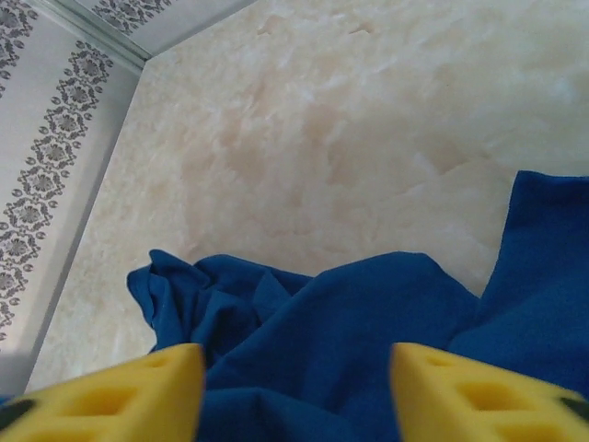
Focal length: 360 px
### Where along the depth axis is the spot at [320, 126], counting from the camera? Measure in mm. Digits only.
324

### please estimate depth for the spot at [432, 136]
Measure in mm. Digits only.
250

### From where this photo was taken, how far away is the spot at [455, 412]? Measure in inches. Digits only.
2.4

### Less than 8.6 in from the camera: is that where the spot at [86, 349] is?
No.

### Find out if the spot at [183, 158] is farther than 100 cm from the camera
No.

